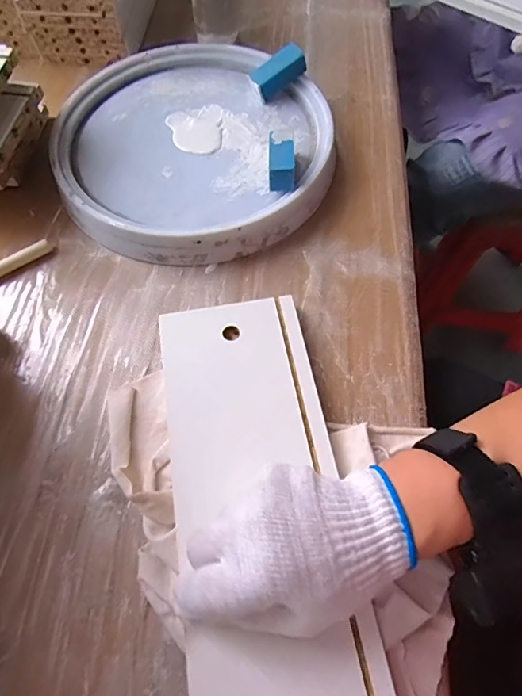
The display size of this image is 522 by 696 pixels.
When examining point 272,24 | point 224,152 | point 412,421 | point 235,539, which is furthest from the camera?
point 272,24

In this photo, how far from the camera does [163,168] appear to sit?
0.47 m

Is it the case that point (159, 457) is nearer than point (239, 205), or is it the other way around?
point (159, 457)

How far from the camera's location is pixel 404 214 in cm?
45.9

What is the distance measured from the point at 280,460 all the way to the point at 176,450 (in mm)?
78

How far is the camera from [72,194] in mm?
432

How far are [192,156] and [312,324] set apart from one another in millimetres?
231

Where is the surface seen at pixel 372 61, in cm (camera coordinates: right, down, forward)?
(14.4, -37.1, 57.6)

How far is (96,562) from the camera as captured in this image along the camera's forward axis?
0.32 metres

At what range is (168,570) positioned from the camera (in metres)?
0.30

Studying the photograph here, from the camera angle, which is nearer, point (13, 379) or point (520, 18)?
point (13, 379)

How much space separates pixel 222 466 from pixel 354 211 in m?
0.30

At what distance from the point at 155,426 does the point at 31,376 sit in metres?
0.12

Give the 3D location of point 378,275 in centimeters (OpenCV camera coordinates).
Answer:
(11.1, -6.9, 42.2)

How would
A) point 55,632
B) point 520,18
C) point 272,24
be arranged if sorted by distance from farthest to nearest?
1. point 272,24
2. point 520,18
3. point 55,632

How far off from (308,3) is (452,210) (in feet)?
1.19

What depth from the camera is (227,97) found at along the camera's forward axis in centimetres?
51.7

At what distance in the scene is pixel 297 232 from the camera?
0.45m

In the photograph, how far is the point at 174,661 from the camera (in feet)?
0.96

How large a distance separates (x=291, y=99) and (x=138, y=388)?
37.6cm

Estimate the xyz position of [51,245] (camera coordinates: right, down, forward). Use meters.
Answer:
(-0.210, -0.103, 0.444)

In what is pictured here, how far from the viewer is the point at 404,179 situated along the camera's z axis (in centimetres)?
48.8

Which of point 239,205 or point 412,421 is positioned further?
point 239,205
